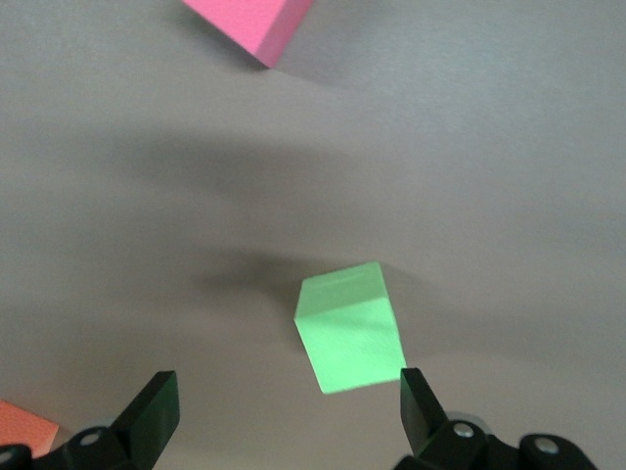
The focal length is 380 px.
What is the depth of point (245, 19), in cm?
19.1
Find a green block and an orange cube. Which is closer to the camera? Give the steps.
Green block: pixel (350, 328), depth: about 22.4 cm
Orange cube: pixel (20, 426), depth: about 34.2 cm
Comparison: 22.4 < 34.2
Closer: green block
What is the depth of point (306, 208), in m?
0.275
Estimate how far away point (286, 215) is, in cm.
27.8
